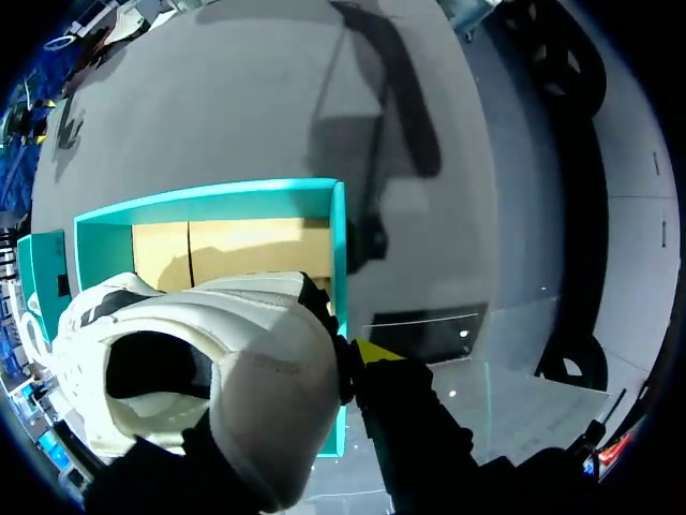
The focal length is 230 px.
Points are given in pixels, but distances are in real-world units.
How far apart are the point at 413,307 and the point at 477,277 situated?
0.412 ft

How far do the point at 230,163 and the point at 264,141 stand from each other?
5.9 centimetres

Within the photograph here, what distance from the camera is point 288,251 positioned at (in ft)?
0.982

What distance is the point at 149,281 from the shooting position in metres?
0.296

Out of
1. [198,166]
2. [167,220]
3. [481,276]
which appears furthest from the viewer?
[481,276]

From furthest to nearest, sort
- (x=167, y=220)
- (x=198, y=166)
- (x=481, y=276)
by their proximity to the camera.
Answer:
(x=481, y=276), (x=198, y=166), (x=167, y=220)

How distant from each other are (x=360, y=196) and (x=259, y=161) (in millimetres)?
151

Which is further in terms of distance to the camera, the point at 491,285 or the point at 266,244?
the point at 491,285

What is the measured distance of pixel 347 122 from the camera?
0.289m

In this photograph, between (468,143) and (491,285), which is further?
(491,285)

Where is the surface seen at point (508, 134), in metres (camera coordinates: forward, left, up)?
(0.296, -0.341, 0.236)

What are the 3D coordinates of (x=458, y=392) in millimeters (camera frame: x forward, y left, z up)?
(342, -248, -273)

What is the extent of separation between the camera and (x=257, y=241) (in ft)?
0.971

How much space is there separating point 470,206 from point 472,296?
0.484ft

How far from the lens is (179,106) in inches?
10.74

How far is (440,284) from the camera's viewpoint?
1.044 ft

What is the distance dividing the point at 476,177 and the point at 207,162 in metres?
0.428

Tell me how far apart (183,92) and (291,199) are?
1.180ft

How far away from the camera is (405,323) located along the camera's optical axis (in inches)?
12.71

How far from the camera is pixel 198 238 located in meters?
0.292

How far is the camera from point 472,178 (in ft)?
0.994

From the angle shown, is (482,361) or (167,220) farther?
(482,361)

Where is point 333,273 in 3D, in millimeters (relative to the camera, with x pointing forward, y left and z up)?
(170, 0, -13)
